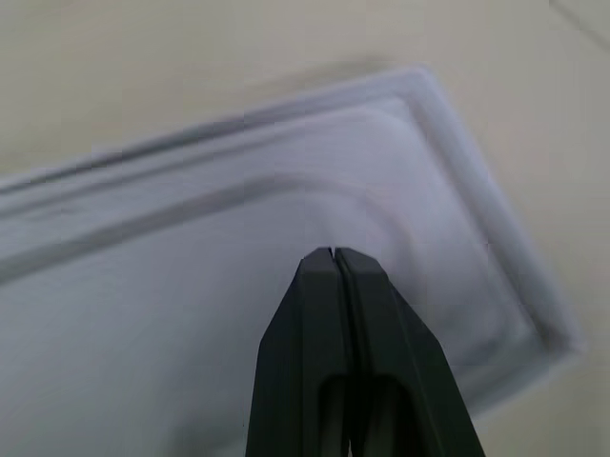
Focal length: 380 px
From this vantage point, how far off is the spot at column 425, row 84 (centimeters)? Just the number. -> 11.5
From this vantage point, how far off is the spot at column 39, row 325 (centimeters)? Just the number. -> 8.5
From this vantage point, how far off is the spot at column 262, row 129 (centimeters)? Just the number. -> 10.5
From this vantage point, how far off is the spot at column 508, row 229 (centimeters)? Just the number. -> 10.0
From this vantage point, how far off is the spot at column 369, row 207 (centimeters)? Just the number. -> 10.5
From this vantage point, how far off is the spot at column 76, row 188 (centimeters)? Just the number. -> 9.4
